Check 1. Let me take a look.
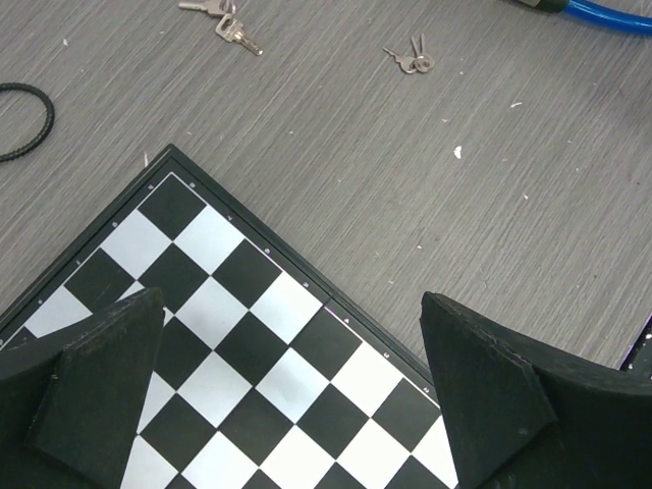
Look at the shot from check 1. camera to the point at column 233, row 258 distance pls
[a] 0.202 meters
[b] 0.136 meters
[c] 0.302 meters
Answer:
c
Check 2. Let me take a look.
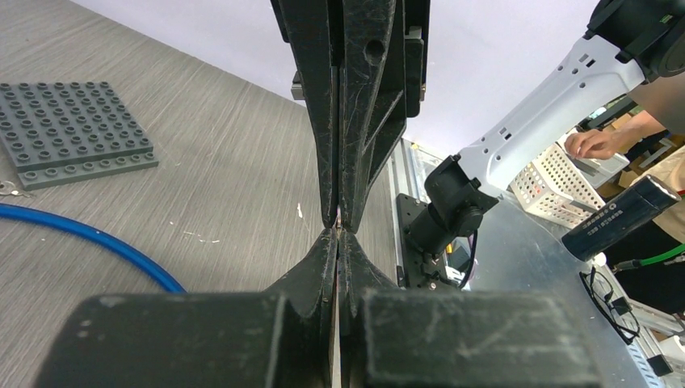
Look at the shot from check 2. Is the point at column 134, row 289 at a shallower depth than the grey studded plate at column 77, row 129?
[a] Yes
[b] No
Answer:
a
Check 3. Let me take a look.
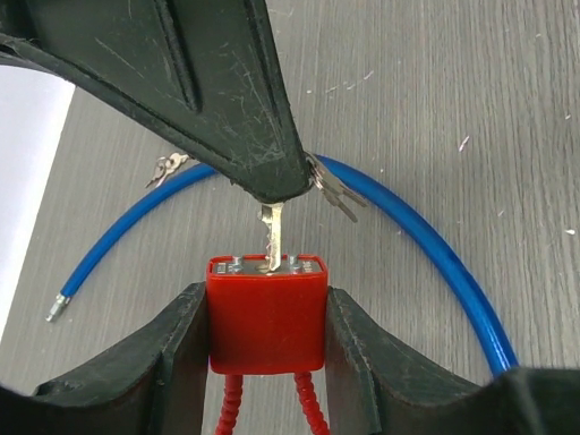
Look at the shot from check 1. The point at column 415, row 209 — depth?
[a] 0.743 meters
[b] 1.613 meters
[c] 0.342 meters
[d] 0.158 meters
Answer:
c
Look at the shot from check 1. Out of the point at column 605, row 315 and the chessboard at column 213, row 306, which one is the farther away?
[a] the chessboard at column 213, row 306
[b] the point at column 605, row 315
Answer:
b
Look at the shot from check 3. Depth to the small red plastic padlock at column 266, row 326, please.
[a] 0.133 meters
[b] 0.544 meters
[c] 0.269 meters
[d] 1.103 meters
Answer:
a
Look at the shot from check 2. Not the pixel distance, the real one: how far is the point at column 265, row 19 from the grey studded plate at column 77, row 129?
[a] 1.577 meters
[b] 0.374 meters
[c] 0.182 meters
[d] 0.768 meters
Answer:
b
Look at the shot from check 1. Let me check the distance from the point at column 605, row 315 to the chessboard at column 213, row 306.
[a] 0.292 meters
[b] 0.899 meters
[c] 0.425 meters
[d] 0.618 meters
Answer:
a
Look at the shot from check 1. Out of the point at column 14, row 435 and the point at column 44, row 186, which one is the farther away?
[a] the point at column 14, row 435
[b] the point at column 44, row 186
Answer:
b
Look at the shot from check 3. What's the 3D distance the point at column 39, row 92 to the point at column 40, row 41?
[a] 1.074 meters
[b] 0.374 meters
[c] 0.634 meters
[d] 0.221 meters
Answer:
c
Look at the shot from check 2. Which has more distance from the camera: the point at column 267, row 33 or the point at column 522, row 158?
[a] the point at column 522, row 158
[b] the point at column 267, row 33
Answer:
b
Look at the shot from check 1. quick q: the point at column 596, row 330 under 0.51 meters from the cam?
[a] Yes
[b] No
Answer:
a
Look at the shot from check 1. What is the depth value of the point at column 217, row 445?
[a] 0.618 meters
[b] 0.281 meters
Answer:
b
